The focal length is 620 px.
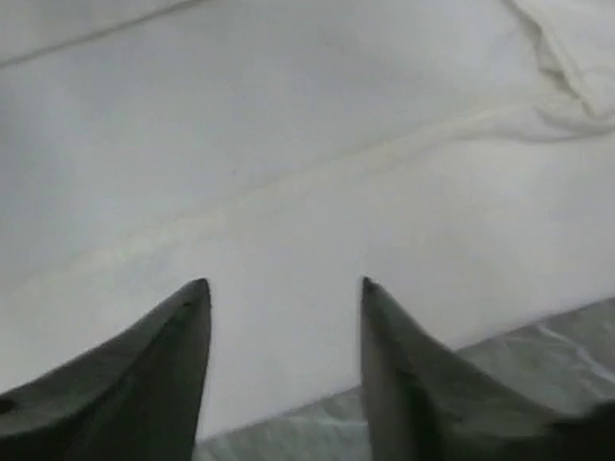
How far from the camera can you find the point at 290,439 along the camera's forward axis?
300 millimetres

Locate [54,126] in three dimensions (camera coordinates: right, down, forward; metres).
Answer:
(-0.112, -0.046, 0.272)

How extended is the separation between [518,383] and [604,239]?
7.7 cm

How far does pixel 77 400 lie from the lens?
0.079 metres

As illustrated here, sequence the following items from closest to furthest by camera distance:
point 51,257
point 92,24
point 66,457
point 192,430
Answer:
1. point 66,457
2. point 192,430
3. point 92,24
4. point 51,257

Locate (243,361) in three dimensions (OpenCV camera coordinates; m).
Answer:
(-0.030, 0.061, 0.292)

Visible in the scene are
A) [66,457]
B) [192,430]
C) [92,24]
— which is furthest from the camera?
[92,24]

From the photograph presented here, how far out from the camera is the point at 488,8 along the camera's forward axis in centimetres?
25.6

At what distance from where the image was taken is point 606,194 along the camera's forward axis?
27.1cm

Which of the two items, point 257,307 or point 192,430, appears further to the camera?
point 257,307

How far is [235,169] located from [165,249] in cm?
4.9

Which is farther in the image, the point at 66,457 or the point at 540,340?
the point at 540,340

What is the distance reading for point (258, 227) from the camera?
279 mm

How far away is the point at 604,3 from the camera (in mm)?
254

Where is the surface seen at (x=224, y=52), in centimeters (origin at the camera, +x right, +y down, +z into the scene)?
(-3.6, -7.6, 26.3)

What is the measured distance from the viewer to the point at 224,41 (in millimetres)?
262

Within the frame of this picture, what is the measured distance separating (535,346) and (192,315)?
21.2cm

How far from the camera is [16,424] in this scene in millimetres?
66

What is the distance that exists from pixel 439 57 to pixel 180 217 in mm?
133

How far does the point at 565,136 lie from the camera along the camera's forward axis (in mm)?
266

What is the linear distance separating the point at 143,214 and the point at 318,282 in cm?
8.5

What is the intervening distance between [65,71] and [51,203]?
5.9cm

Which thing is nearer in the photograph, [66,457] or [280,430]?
[66,457]
